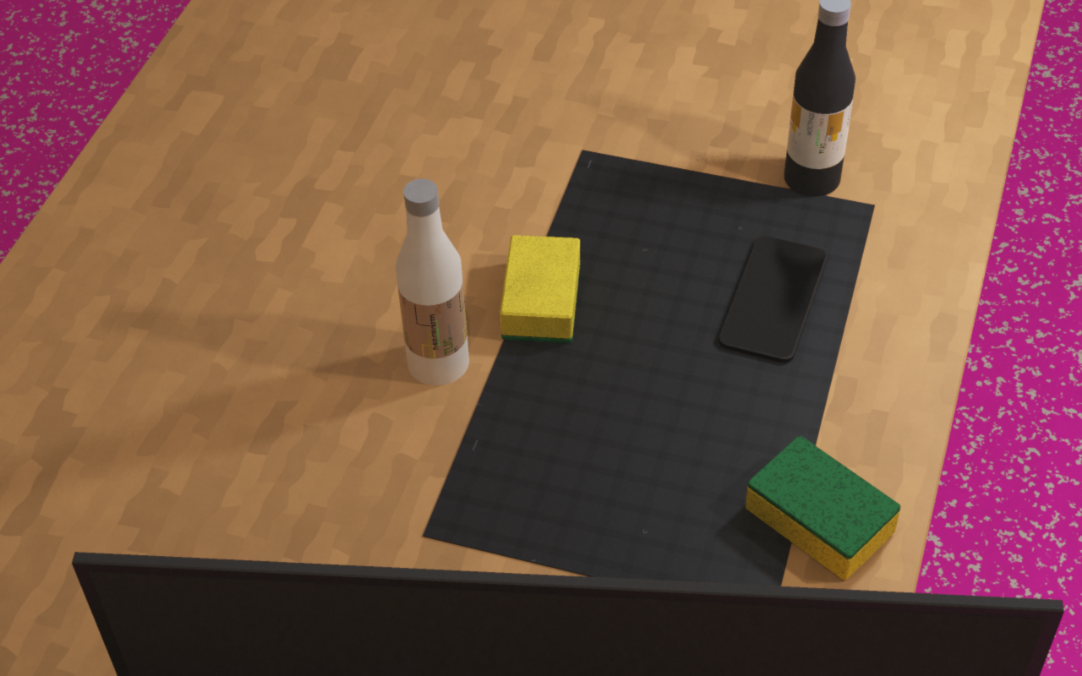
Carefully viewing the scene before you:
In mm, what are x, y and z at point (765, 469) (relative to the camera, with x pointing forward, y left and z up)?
(1543, -199, -117)

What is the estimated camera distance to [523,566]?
1531 mm

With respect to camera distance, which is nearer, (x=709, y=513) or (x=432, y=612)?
(x=432, y=612)

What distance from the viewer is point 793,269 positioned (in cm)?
174.3

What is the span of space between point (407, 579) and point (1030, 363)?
1.81 meters

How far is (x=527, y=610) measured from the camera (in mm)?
1021

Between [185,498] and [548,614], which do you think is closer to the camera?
[548,614]

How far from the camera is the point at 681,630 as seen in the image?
1026 mm

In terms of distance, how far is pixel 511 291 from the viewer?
169.0cm

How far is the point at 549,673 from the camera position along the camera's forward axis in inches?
42.30

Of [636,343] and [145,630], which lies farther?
[636,343]

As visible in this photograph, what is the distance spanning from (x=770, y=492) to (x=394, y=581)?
1.942ft

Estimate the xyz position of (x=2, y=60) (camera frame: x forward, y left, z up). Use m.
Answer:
(3.140, 0.972, 0.502)

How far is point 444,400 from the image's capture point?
1.66 meters

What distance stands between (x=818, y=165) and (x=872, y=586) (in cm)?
48.2

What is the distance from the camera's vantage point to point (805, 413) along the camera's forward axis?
1.63m

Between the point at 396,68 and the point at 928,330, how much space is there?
679mm
